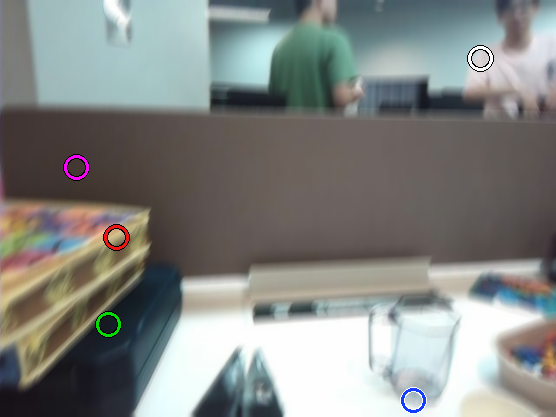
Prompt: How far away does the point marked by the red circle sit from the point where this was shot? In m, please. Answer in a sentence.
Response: The photo places the point marked by the red circle at a depth of 0.49m.

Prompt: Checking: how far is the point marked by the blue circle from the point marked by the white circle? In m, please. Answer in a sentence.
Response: From the point marked by the blue circle to the point marked by the white circle it is 2.26m.

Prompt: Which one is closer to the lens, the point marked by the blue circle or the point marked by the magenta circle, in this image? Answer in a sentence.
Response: In the depth comparison of the point marked by the blue circle and the point marked by the magenta circle, the closer one is the point marked by the blue circle.

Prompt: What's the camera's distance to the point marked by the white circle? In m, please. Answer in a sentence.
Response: The point marked by the white circle has a depth from the camera of 2.24m.

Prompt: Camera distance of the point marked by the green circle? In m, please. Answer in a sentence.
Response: From the viewpoint of this photo, the point marked by the green circle is 0.48m away.

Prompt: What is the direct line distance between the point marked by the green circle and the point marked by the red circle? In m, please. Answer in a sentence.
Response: The straight-line distance between the point marked by the green circle and the point marked by the red circle is 0.10m.

